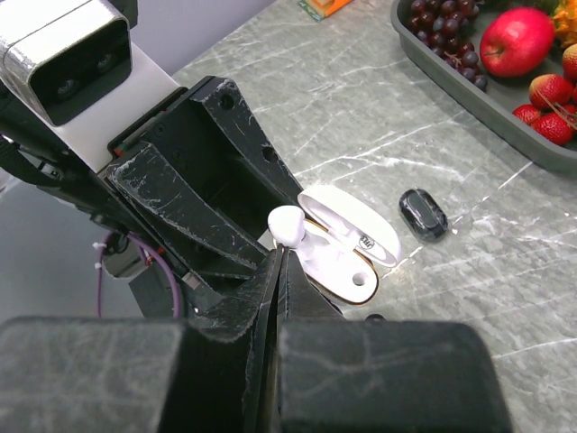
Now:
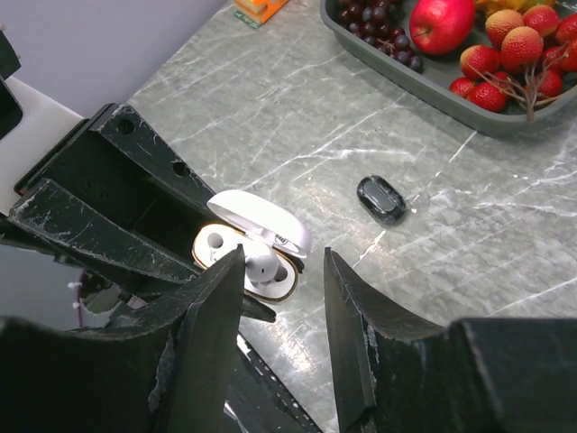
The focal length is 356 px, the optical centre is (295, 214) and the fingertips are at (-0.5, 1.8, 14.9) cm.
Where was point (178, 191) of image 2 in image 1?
[265, 177]
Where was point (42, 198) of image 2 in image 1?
[142, 161]
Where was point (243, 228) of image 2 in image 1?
[327, 225]
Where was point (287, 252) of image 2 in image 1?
[369, 257]
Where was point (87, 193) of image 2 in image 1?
[176, 163]
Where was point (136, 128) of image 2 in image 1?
[235, 105]
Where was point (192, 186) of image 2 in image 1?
[278, 173]
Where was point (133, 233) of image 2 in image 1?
[217, 211]
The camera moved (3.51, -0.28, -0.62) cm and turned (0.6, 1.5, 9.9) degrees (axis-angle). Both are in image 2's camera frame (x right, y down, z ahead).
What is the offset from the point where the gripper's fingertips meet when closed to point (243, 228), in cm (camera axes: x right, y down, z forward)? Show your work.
Same point in image 1: (327, 225)
Lens distortion: small
Corrected for the turn = (327, 225) rotated by (-0.6, -1.5, -9.9) degrees = (319, 224)
Disparity in x = 319 - 243 = 76 px
Pixels from centre = 319 - 295 = 24 px
Depth = (focal length · move right - pixels from centre · move ahead) / disparity = (356 · 3.51 - 24 · (-0.62)) / 76 = (1249.56 - (-14.88)) / 76 = 1264.44 / 76 = 16.6 cm
Right of the camera = (x - centre x) · depth / focal length = (243 - 295) · 16.6 / 356 = -2.4 cm
Down from the camera = (y - centre y) · depth / focal length = (228 - 214) · 16.6 / 356 = 0.7 cm
From the fingertips = (right, down, depth) - fingertips = (-2.4, 0.7, 16.6) - (-0.5, 1.8, 14.9) = (-1.9, -1.1, 1.7) cm
Between the fingers? no
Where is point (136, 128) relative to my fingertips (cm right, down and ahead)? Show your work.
Same point in image 1: (235, 105)
Lens distortion: small
Corrected for the turn = (235, 105) rotated by (-0.6, -1.5, -9.9) degrees = (208, 121)
Disparity in x = 208 - 136 = 72 px
Pixels from centre = 208 - 295 = -87 px
Depth = (focal length · move right - pixels from centre · move ahead) / disparity = (356 · 3.51 - (-87) · (-0.62)) / 72 = (1249.56 - 53.94) / 72 = 1195.62 / 72 = 16.6 cm
Right of the camera = (x - centre x) · depth / focal length = (136 - 295) · 16.6 / 356 = -7.4 cm
Down from the camera = (y - centre y) · depth / focal length = (128 - 214) · 16.6 / 356 = -4.0 cm
From the fingertips = (right, down, depth) - fingertips = (-7.4, -4.0, 16.6) - (-0.5, 1.8, 14.9) = (-6.9, -5.8, 1.7) cm
Between the fingers? no
